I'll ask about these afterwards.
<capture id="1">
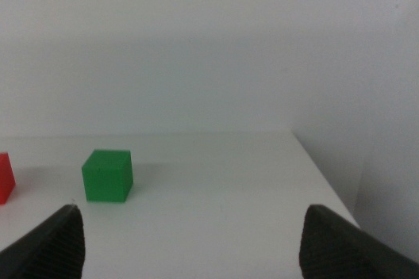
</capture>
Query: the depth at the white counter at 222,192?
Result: around 0.473 meters
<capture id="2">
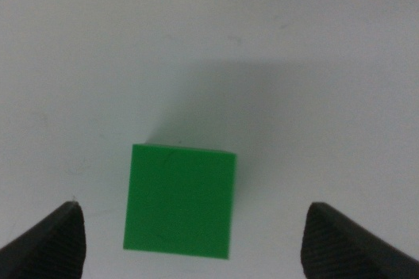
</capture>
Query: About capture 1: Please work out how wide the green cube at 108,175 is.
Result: around 0.067 meters
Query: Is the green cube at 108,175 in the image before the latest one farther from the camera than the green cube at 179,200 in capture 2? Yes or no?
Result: yes
